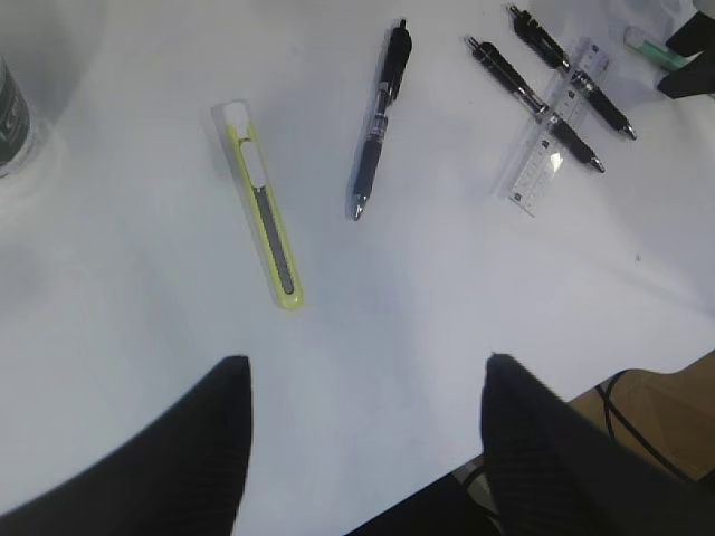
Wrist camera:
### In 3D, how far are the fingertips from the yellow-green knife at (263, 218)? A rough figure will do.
approximately 22 centimetres

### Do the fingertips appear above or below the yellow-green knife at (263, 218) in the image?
below

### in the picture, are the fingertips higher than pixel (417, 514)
yes

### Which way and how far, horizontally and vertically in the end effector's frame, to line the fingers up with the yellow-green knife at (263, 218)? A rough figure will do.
left by 6 centimetres; down by 3 centimetres

